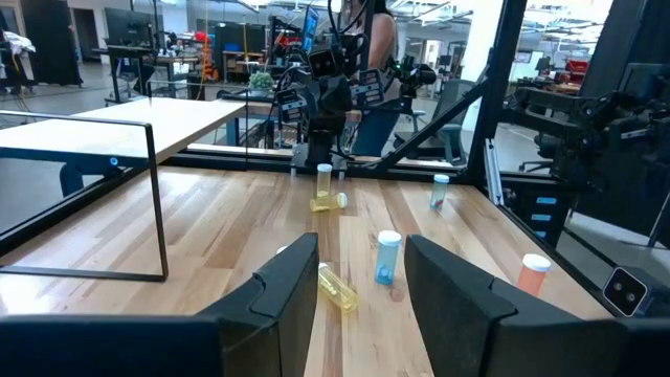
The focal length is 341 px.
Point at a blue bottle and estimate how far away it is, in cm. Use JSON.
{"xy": [388, 258], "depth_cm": 39.3}
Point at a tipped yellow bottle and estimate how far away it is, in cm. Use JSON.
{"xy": [337, 286], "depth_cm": 38.6}
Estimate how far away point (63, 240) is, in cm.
43.4
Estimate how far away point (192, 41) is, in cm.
427.6
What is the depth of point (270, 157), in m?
0.784
